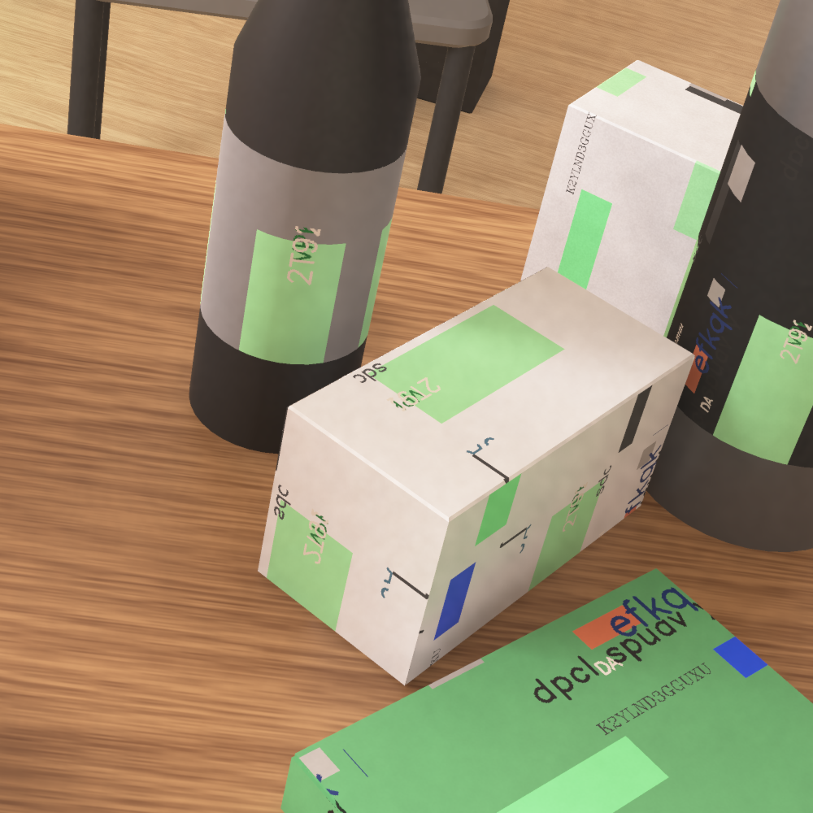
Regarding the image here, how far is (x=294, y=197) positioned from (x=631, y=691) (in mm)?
184

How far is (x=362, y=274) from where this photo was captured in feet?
1.756

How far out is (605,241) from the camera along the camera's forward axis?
0.657 metres

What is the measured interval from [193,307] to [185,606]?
0.534 feet

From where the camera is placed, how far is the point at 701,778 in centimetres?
45.7

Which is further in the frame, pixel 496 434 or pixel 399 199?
pixel 399 199

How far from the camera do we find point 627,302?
66.4 centimetres

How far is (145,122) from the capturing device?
7.513 feet

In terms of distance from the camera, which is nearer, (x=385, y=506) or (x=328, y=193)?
(x=385, y=506)

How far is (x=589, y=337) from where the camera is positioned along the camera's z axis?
53.8 centimetres

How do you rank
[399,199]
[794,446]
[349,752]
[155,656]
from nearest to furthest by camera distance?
[349,752]
[155,656]
[794,446]
[399,199]

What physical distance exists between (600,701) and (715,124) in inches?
10.76

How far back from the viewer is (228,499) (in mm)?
547

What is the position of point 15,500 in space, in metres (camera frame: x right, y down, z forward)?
(-0.128, 0.031, 0.527)

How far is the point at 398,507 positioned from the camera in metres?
0.464

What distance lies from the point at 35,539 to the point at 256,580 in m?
0.072

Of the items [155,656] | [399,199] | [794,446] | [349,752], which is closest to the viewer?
[349,752]

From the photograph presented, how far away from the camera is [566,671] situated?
0.480m

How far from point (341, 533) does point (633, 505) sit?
136 millimetres

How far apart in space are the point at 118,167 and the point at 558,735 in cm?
35.6

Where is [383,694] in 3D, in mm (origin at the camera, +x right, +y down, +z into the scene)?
(-7, 88, 490)

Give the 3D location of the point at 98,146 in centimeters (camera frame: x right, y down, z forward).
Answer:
(-13.6, -11.5, 71.3)
